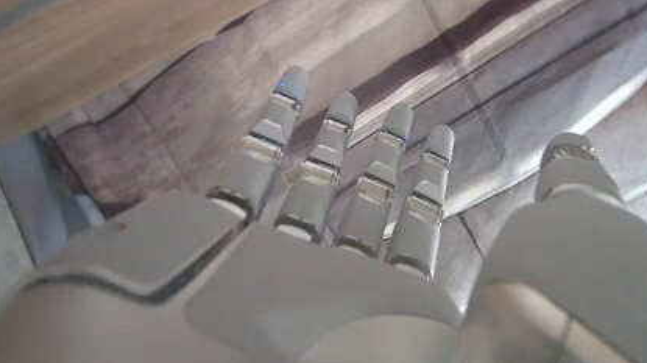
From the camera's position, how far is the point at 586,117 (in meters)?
0.459

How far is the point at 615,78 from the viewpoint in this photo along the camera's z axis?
1.445 ft

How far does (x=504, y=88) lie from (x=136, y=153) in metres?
0.594

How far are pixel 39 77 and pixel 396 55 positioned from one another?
0.425 metres

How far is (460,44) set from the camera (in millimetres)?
484

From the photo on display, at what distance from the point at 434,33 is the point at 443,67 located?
4.8 centimetres

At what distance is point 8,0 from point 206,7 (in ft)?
0.638

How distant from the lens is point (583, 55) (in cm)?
44.1

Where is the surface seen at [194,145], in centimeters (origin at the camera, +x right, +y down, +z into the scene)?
(-20.4, -5.5, 59.9)

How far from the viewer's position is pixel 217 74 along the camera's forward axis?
554 millimetres

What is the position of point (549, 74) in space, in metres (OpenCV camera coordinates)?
(0.329, -0.145, 0.456)

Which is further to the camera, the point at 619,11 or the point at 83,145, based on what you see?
the point at 83,145

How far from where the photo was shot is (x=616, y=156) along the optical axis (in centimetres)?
48.9

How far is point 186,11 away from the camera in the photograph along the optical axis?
423mm

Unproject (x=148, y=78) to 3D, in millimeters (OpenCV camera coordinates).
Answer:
(-264, -148, 577)

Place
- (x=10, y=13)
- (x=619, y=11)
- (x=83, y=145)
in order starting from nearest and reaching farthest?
(x=10, y=13), (x=619, y=11), (x=83, y=145)

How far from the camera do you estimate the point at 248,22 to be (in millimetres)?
527

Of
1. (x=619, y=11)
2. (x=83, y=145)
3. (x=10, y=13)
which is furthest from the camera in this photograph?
(x=83, y=145)

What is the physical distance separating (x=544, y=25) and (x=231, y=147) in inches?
19.86

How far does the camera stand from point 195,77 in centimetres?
56.2

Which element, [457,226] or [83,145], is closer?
[457,226]

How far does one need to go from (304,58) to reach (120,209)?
0.366m
